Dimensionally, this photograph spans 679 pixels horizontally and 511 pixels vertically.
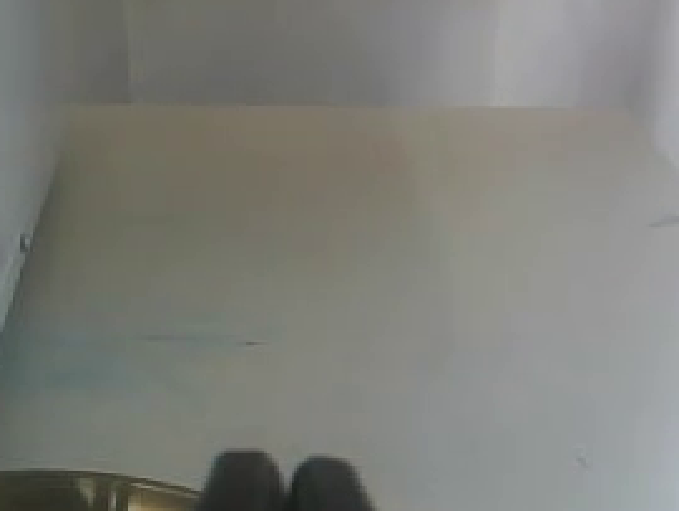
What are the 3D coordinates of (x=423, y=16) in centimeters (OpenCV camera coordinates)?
(5.5, -15.7, 81.1)

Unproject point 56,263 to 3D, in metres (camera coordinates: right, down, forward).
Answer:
(-0.132, 0.004, 0.575)

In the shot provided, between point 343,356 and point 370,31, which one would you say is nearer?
point 343,356

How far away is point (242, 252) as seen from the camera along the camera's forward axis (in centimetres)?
59.6

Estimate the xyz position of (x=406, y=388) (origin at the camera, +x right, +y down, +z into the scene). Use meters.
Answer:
(0.026, 0.052, 0.490)

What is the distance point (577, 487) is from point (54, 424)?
189 mm

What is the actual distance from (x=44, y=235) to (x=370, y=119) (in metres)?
0.255

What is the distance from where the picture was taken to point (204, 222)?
624mm

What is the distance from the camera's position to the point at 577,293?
22.54 inches

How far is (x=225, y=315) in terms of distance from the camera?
1.756 ft

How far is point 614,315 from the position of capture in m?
0.557

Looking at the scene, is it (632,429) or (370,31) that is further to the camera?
(370,31)

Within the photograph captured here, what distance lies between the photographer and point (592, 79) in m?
0.840

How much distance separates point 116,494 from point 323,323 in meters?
0.160

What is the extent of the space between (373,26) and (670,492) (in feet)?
1.474

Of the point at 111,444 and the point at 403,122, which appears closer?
the point at 111,444

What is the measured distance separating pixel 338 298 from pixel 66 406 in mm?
143

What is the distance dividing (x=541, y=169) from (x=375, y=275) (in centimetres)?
17.8

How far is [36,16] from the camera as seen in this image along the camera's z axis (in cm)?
57.6

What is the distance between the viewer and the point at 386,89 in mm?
831

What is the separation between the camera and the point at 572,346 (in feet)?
1.735
